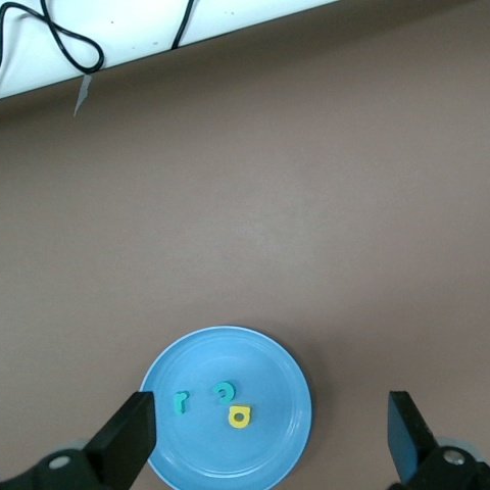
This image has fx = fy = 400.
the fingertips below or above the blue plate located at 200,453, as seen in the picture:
Above.
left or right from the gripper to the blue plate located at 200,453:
Left.
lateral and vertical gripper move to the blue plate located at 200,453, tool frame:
Left 10.5 cm; down 20.3 cm.
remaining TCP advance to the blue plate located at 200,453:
28.0 cm.
